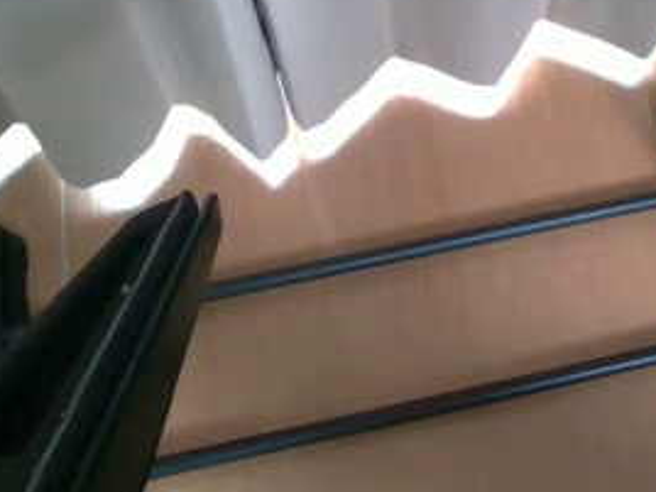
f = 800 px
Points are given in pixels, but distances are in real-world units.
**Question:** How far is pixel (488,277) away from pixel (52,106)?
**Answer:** About 0.462 m.

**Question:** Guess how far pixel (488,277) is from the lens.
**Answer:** About 0.838 m.

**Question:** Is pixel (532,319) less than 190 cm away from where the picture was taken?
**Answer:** Yep.

